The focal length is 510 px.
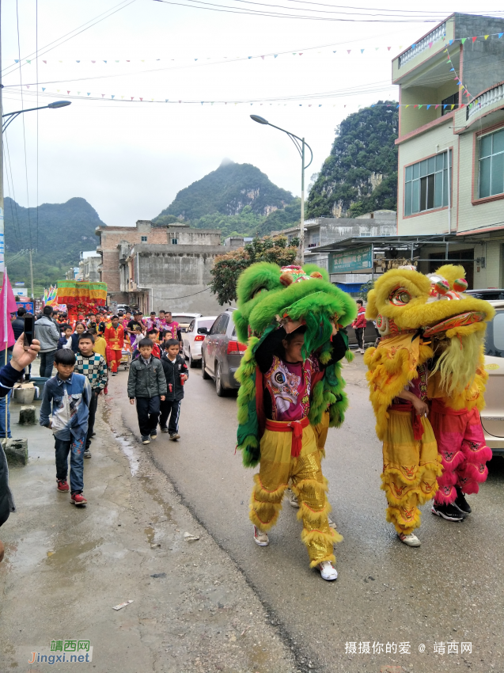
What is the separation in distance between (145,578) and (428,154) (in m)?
19.0

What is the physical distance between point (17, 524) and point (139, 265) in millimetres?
33752

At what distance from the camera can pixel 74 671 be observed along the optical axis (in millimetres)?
2582

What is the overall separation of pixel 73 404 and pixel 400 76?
19999 millimetres

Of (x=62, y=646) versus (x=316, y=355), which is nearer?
(x=62, y=646)

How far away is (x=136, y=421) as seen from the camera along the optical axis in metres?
8.46

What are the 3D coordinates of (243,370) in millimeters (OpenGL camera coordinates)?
(-62, -245, -3604)

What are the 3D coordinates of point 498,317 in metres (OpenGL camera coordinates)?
(2.47, 0.19, -5.07)

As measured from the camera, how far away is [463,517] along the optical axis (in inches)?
166

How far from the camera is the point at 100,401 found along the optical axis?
1038 centimetres

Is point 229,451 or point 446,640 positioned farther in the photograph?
point 229,451

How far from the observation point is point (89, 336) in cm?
626

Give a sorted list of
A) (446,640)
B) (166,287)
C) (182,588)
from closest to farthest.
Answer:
(446,640) < (182,588) < (166,287)

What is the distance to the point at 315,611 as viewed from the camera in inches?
119

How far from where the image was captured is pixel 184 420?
840 cm

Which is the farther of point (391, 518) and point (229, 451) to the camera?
point (229, 451)

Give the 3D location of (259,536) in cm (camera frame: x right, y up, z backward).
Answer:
(6, -153, -388)

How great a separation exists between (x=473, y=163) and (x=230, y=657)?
17.0 m

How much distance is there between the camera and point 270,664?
2586 mm

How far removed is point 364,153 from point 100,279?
120 feet

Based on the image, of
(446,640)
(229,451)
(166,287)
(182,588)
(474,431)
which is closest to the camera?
(446,640)

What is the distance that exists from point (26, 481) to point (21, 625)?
264cm

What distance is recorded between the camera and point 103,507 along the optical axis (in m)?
4.74
